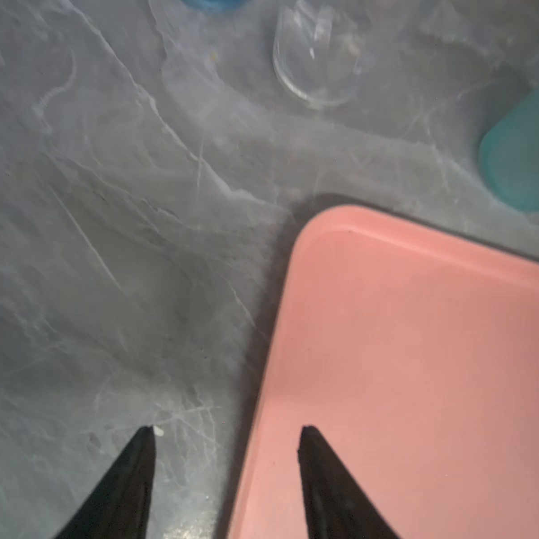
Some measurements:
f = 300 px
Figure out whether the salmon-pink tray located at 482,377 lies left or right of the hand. right
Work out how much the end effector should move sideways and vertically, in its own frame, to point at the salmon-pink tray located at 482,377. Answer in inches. right: 5.4, down: 1.4
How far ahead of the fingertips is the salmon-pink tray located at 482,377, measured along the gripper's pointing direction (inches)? 2.4
